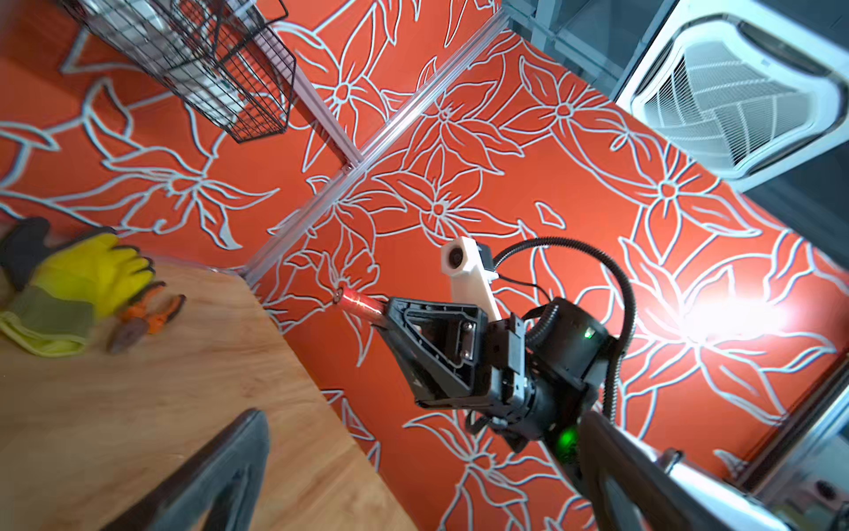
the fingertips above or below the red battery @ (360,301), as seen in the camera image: Below
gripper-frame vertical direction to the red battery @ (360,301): Down
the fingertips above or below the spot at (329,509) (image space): Above
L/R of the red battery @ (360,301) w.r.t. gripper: Left
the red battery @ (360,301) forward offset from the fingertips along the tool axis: 0.115 metres
